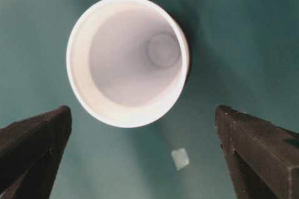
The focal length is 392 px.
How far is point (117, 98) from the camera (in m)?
0.27
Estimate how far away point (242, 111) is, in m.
0.33
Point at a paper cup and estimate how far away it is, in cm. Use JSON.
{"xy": [129, 61], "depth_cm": 29.9}
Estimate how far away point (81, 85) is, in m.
0.26
